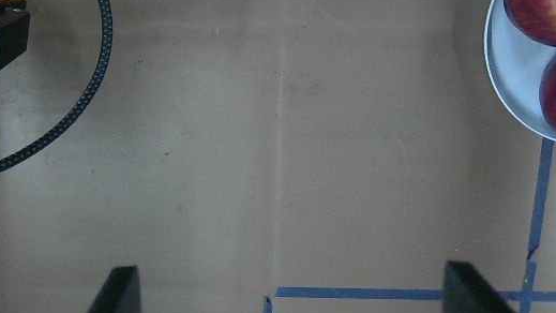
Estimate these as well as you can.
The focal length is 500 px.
By how much should the gripper move forward to bring its tips level with the plate near x=517, y=59 in cm? Reply in plain English.
The plate near x=517, y=59: 25 cm.

Side offset from my fingertips to the plate near x=517, y=59 in cm? Reply in plain English.
Best guess: 21 cm to the right.

